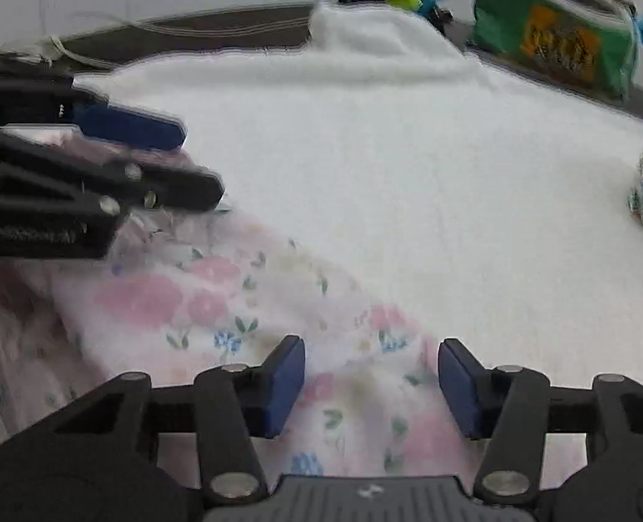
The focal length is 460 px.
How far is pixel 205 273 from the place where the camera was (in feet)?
0.52

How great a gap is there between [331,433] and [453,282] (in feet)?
0.41

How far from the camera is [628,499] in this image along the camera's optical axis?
1.84 inches

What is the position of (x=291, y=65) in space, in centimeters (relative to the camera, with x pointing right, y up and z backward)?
(-3.3, 18.8, -42.4)

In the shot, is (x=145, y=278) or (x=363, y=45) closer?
(x=145, y=278)

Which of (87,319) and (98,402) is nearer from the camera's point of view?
(98,402)

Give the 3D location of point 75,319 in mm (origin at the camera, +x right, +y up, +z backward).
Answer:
(-80, -19, -134)

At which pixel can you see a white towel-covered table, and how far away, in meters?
(436, 164), 0.324 meters

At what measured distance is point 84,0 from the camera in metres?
1.49

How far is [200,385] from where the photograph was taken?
0.293 feet

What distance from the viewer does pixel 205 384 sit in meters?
0.09

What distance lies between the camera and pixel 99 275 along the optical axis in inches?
5.77

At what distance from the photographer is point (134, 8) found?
1.68m

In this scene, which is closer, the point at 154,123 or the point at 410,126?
the point at 154,123

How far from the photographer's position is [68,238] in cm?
12.5

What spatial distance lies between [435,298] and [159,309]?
0.13 metres

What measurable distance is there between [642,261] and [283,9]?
30.07 inches

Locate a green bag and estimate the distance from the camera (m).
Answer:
(554, 33), 0.563 m

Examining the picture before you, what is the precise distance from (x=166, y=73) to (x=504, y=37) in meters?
0.52
